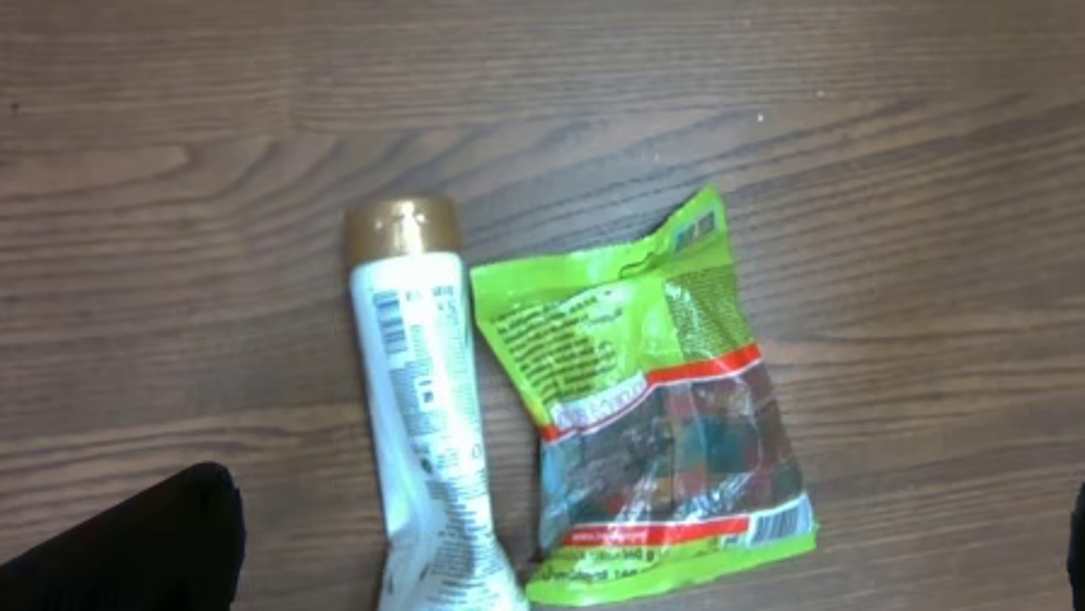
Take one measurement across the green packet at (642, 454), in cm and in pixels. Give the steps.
True size ≈ 15.2 cm
Opposite edges: (584, 254), (680, 584)
Apparent size = √((680 - 584)² + (584 - 254)²) = 344 px
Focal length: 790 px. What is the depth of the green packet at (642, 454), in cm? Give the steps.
Distance = focal length × true size / apparent size = 790 × 15.2 / 344 = 34.9 cm
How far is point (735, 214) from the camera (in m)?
0.40
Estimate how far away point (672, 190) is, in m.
0.40
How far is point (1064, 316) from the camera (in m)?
0.43
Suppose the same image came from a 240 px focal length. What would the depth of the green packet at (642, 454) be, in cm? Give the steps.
Distance = focal length × true size / apparent size = 240 × 15.2 / 344 = 10.6 cm
